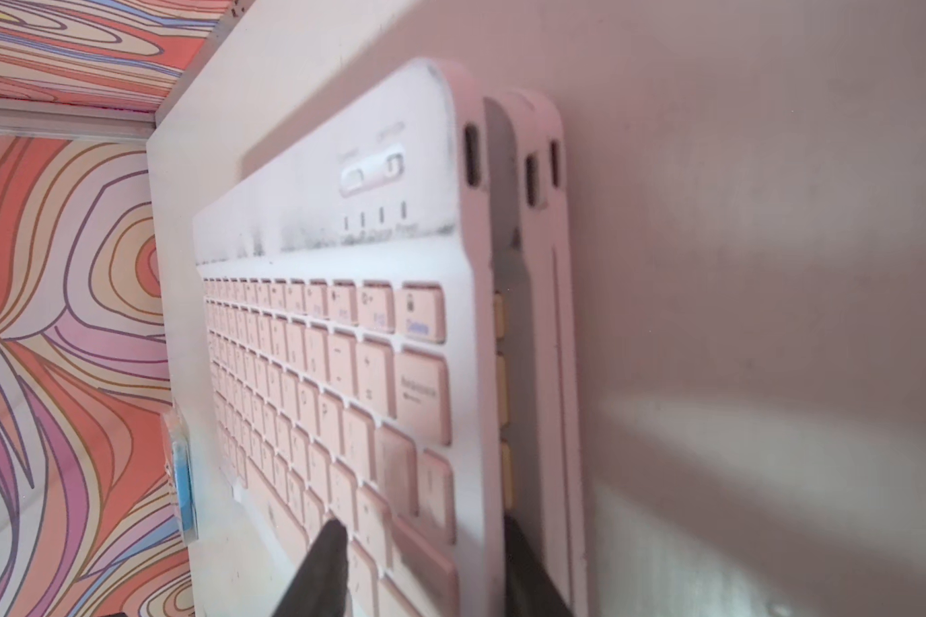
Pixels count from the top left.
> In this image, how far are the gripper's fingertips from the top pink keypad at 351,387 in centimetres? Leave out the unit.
3.7
